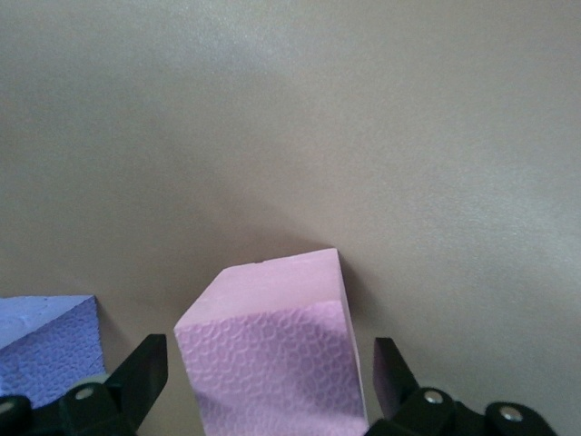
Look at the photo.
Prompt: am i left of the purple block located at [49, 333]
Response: no

